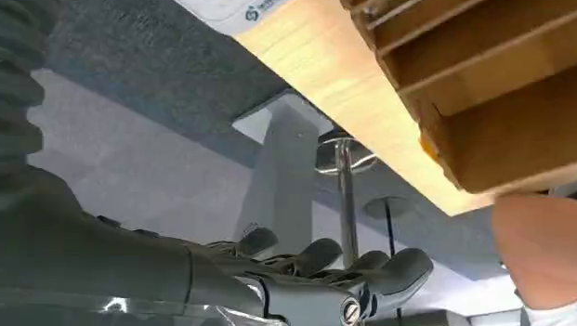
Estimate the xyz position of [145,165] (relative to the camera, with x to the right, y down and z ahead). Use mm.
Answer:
(-661, 13, 1902)

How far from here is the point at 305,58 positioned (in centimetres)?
34.0

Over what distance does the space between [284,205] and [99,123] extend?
86.5 cm

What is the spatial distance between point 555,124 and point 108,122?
1670 millimetres

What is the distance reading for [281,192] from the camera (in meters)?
1.321

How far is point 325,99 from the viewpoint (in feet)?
1.262

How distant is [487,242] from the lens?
2719 millimetres

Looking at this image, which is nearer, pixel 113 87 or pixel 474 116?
pixel 474 116

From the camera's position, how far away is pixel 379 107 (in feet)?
1.291

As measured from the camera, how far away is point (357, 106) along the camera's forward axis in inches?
15.49

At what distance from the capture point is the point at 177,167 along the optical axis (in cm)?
192.3

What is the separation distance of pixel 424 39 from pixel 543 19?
0.202 ft

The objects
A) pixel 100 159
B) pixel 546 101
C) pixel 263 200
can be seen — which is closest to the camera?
pixel 546 101

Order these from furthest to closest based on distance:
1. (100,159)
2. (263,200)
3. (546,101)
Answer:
1. (100,159)
2. (263,200)
3. (546,101)

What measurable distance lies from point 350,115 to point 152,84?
47.59 inches

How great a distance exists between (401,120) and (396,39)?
213 mm

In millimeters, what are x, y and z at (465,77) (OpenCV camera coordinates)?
(114, -55, 252)

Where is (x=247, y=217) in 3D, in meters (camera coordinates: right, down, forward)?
(-0.134, 0.183, 1.350)

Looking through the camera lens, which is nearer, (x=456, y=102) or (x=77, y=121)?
(x=456, y=102)

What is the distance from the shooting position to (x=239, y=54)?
1.334 m

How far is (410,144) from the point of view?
44.9 cm

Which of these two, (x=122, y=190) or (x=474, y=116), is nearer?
(x=474, y=116)

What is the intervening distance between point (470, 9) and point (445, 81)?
0.052 meters
